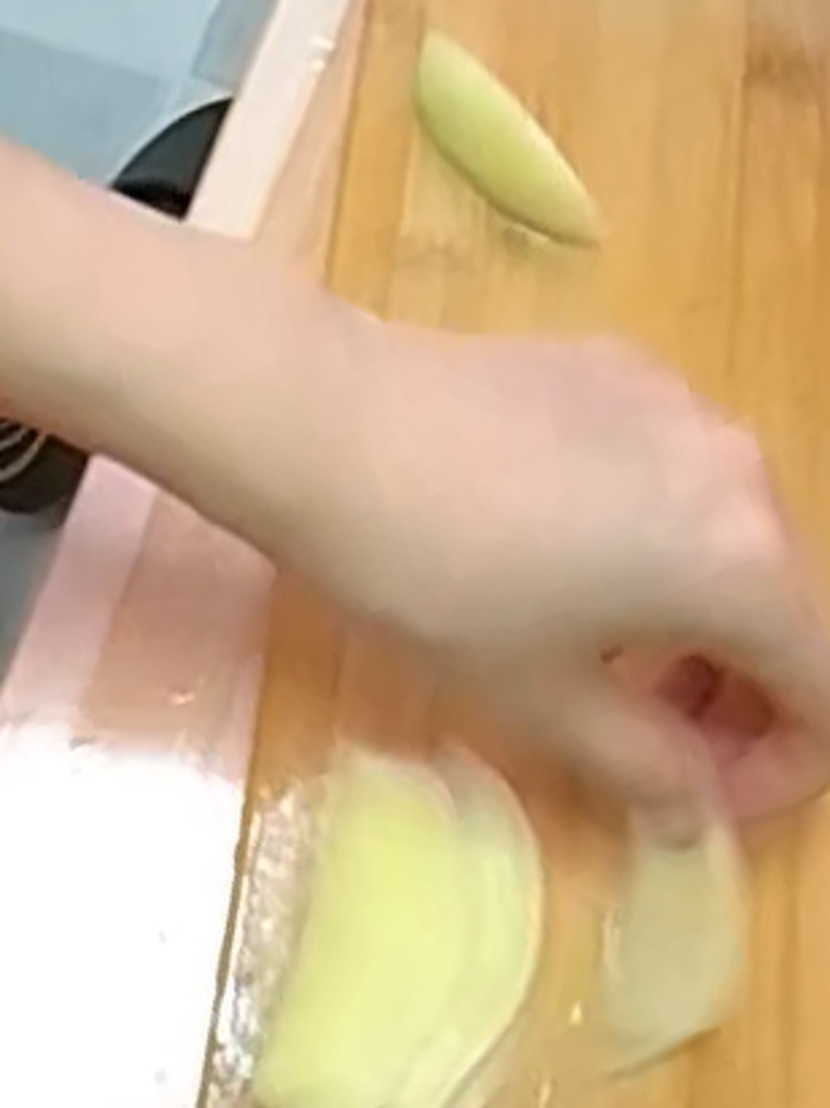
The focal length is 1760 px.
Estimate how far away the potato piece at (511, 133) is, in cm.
42.0
